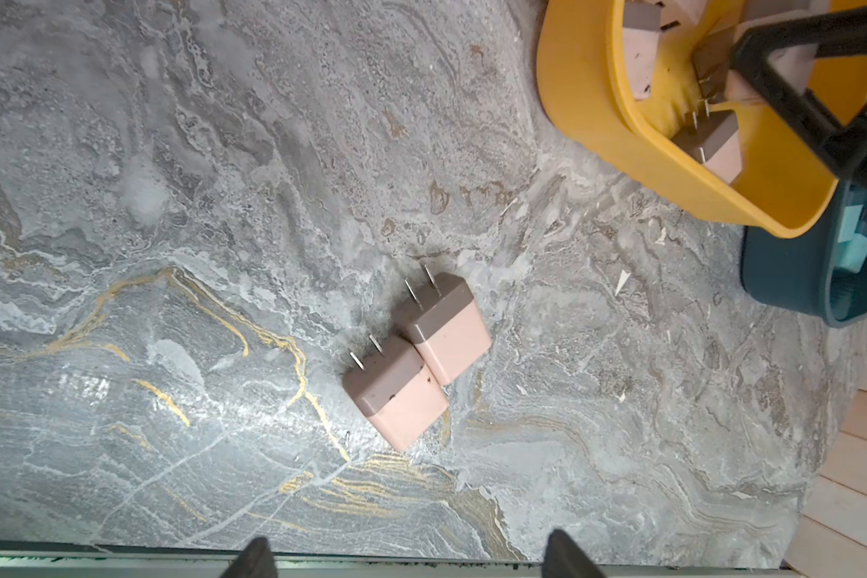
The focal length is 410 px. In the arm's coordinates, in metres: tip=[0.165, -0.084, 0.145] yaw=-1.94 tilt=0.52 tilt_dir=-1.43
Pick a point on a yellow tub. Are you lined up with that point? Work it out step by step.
Yellow tub: at (777, 198)
Spot straight below the gripper: (294, 369)
Error right in the picture ≈ 0.321 m
Error up in the picture ≈ 0.084 m
Picture right, in the arm's axes = (cos(yaw), sin(yaw)) = (cos(-1.94), sin(-1.94)) = (-0.361, -0.933)
Picture up, in the arm's axes = (-sin(yaw), cos(yaw)) = (0.933, -0.361)
Move = error right · picture right + error up · picture up = 0.321 · (-0.361, -0.933) + 0.084 · (0.933, -0.361) = (-0.038, -0.330) m
New position = tip + move = (0.165, -0.084) + (-0.038, -0.330) = (0.127, -0.414) m
Distance to move = √((-0.038)² + (-0.330)²) = 0.332 m
Lined up (within 0.02 m)? 0.332 ≥ 0.02, so no
